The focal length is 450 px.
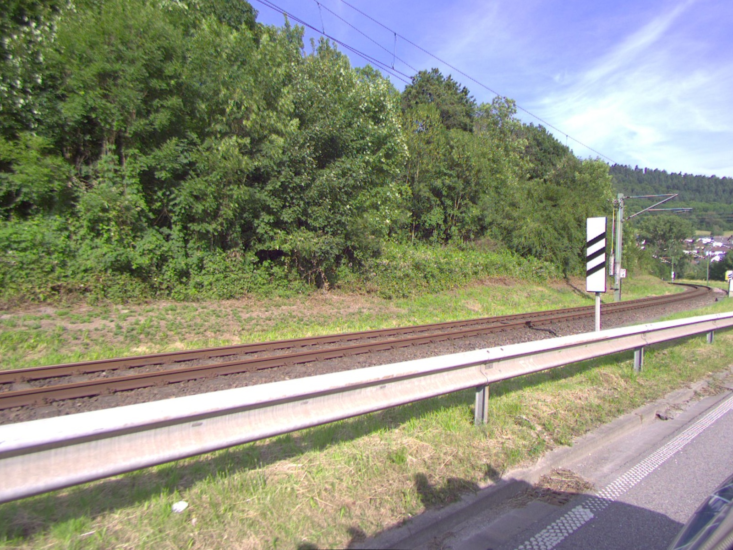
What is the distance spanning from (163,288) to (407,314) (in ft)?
31.2

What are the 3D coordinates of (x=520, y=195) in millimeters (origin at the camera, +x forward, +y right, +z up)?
(48865, 16531, 8212)

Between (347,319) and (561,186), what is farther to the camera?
(561,186)

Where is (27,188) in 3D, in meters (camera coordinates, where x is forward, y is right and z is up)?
(13.93, -10.53, 2.59)

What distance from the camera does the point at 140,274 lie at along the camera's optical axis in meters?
14.4

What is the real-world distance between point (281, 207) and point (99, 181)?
7.20 metres

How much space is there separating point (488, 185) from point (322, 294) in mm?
31539

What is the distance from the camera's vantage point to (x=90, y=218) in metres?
13.9

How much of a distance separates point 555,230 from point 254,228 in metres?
33.2

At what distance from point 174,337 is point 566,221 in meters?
39.8

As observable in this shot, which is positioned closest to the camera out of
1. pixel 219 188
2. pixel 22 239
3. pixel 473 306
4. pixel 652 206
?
pixel 22 239

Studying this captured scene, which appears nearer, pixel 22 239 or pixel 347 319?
pixel 22 239

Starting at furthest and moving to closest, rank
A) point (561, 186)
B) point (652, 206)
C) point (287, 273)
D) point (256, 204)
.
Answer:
1. point (561, 186)
2. point (652, 206)
3. point (287, 273)
4. point (256, 204)

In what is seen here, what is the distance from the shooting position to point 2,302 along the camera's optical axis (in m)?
11.7

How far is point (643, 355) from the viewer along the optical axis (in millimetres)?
7553

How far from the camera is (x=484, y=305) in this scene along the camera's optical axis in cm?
2437

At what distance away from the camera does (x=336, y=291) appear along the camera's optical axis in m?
20.1

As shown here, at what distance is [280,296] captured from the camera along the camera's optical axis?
17963 millimetres

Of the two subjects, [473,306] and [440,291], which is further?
[440,291]

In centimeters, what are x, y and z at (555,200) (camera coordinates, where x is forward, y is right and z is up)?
(4641, 1922, 733)

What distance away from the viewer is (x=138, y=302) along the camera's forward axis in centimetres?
1397

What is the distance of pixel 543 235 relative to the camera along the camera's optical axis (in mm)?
42076

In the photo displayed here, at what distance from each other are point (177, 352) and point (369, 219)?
10.7m
